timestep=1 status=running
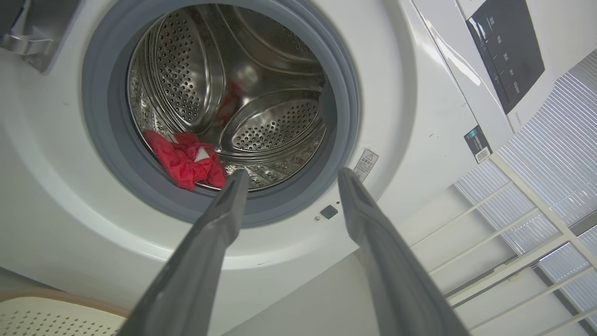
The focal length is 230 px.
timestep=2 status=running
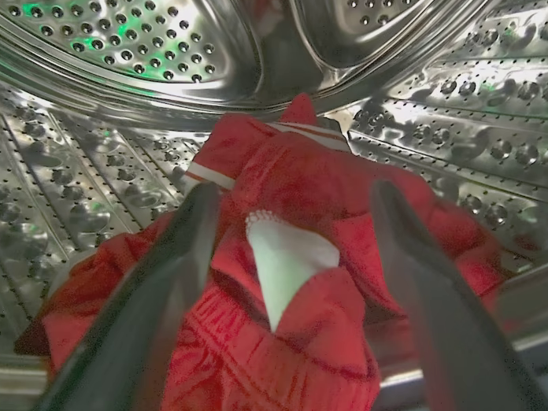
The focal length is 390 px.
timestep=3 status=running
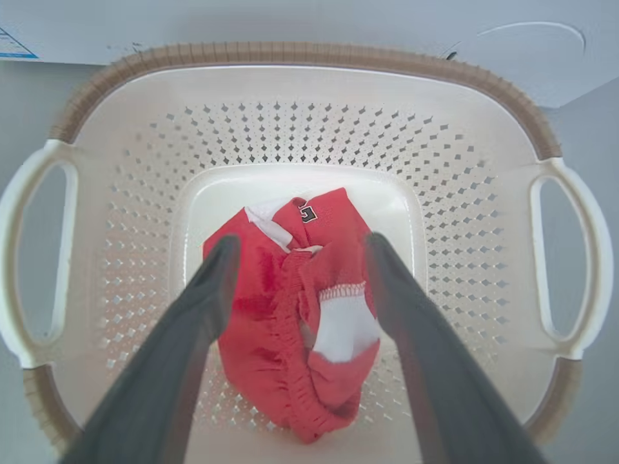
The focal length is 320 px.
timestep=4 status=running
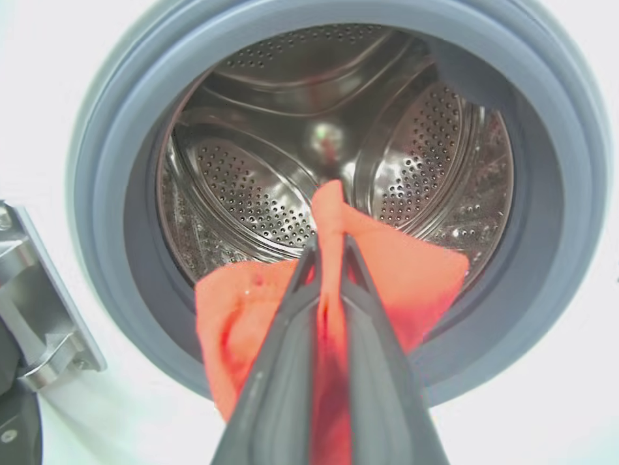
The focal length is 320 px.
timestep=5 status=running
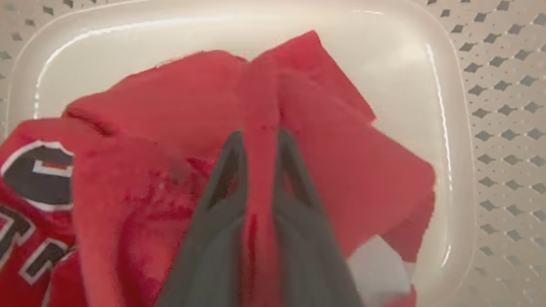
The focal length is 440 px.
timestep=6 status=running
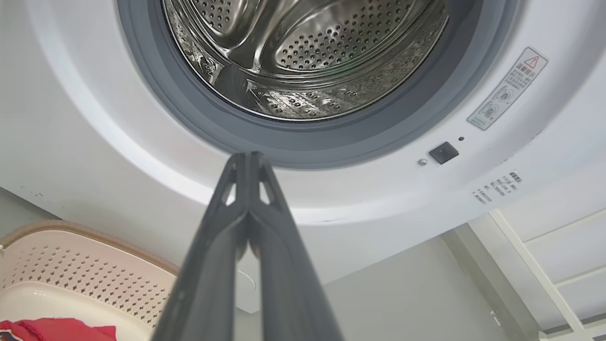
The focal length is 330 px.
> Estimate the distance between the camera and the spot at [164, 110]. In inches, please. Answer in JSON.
{"value_in": 13.6}
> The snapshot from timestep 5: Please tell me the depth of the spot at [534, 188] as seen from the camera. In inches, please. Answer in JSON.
{"value_in": 8.5}
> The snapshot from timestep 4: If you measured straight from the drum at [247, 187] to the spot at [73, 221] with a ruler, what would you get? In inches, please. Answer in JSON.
{"value_in": 16.7}
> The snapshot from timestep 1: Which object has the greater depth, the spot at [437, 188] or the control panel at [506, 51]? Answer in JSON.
{"value": "spot at [437, 188]"}
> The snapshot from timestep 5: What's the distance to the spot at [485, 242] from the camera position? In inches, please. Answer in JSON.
{"value_in": 9.8}
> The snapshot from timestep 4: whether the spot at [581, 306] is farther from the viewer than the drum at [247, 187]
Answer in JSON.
{"value": false}
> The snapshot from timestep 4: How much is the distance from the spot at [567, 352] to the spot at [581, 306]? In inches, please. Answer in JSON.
{"value_in": 2.0}
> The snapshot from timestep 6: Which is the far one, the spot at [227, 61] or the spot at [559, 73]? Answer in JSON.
{"value": "spot at [227, 61]"}
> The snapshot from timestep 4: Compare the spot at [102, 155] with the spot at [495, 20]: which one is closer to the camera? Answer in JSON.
{"value": "spot at [495, 20]"}
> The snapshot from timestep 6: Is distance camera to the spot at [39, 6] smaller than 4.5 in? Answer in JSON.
{"value": false}
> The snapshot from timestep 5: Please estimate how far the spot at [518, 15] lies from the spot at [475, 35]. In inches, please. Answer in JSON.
{"value_in": 1.3}
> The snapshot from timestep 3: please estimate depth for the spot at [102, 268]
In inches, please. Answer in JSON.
{"value_in": 8.5}
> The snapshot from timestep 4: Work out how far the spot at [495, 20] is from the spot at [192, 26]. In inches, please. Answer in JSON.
{"value_in": 5.6}
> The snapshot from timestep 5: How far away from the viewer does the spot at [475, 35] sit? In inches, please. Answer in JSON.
{"value_in": 9.2}
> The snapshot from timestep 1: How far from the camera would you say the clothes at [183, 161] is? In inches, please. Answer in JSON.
{"value_in": 16.3}
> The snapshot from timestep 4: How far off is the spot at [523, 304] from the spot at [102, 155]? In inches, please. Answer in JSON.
{"value_in": 11.8}
